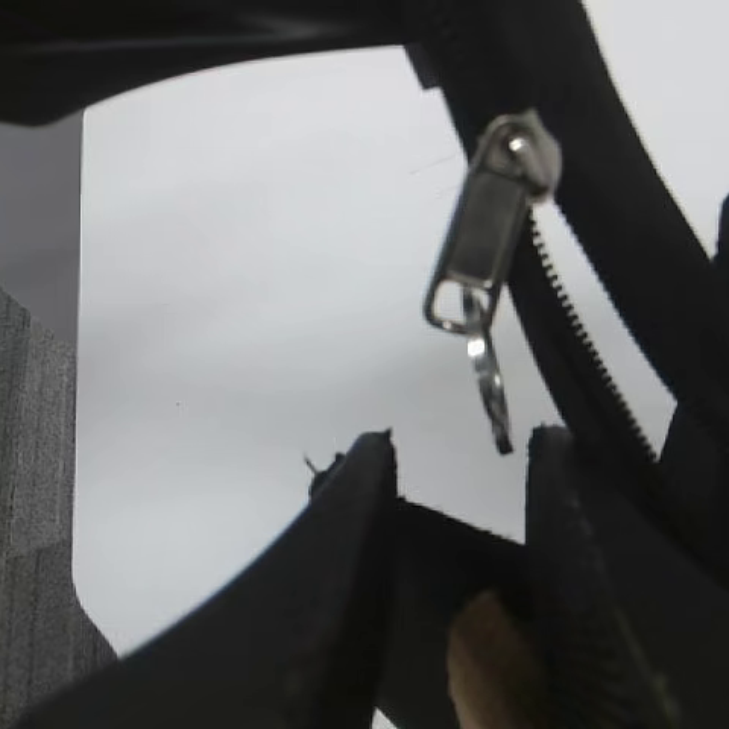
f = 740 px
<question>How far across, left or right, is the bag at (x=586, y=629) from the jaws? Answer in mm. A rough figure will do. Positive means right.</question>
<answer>+12</answer>
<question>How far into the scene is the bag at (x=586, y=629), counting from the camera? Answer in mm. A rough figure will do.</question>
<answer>80</answer>
